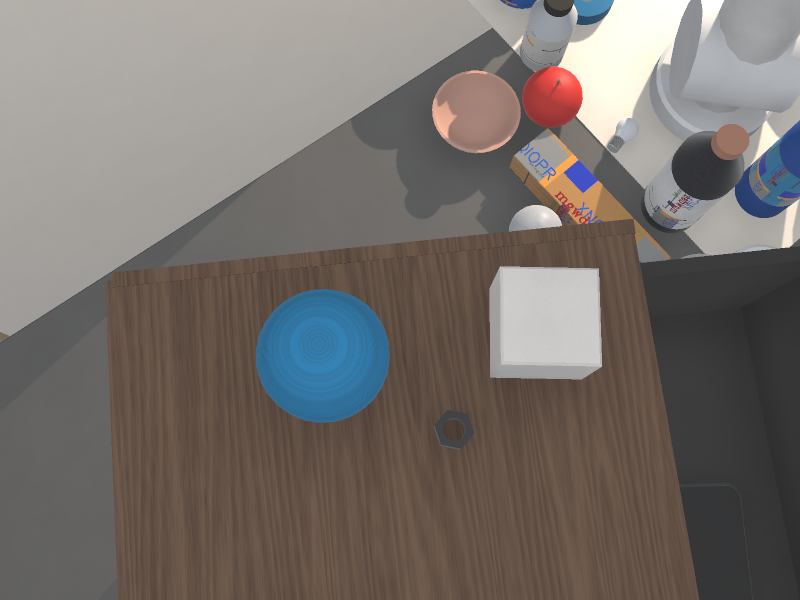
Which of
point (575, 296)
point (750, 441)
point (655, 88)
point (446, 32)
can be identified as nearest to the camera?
point (575, 296)

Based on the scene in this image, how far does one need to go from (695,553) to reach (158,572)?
333 millimetres

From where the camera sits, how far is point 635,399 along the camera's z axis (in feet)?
1.354

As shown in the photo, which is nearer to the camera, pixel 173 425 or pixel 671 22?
pixel 173 425

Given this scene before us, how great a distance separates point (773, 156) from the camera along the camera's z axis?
882mm

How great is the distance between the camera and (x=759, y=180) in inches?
36.16

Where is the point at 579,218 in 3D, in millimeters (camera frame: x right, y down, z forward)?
(190, -86, 934)

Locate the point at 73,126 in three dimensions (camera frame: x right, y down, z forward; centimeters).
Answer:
(-45.4, -24.1, 123.0)

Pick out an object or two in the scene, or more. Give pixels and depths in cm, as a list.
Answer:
- bowl (476, 111): 99.5 cm

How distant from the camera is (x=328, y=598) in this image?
391 mm

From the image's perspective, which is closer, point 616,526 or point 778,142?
point 616,526

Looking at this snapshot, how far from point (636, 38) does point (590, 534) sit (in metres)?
0.767

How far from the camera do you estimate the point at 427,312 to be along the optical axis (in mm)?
421

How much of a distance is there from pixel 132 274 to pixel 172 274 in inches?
0.75

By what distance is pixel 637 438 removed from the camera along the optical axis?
40.9 centimetres

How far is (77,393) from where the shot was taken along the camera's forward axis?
0.923m

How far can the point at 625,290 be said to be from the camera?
16.71 inches

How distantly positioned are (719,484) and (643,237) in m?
0.416
